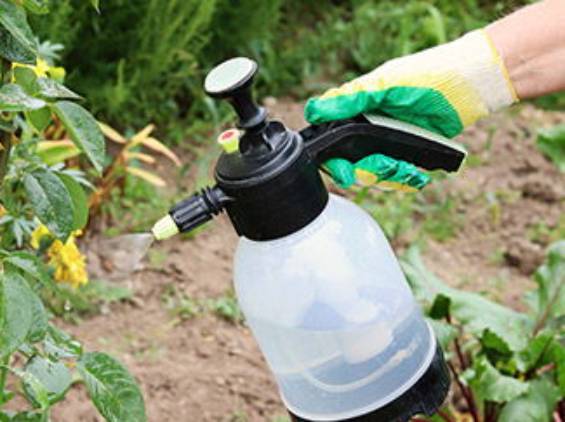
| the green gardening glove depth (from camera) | 1160 millimetres |
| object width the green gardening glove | 96 millimetres |
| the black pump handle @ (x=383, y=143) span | 121 millimetres |
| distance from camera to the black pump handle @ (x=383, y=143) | 1119 millimetres |
